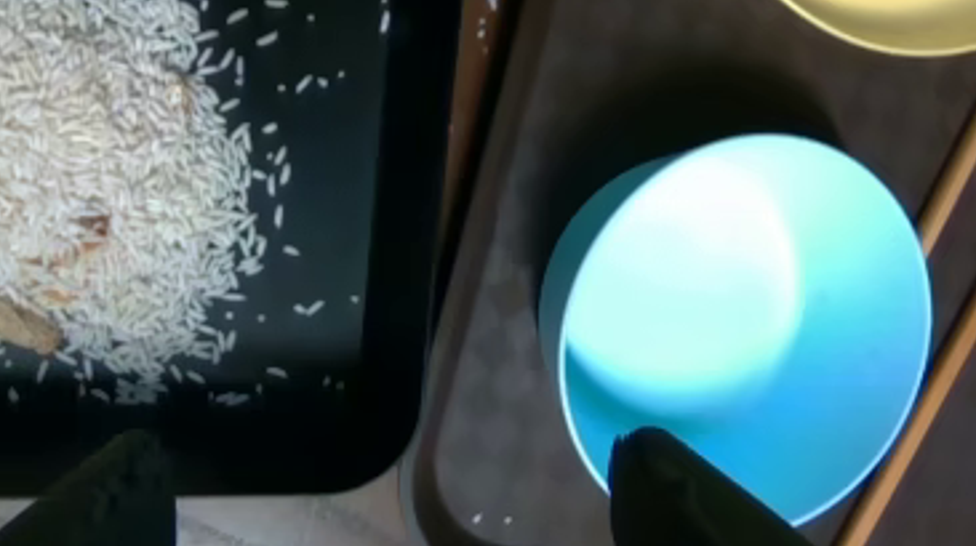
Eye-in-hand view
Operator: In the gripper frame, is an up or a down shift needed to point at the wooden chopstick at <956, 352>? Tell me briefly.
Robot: Move the gripper down.
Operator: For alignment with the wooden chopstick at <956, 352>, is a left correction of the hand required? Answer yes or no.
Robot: No
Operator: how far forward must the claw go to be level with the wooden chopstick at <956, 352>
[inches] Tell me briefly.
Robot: 7.2 inches along the approach axis.
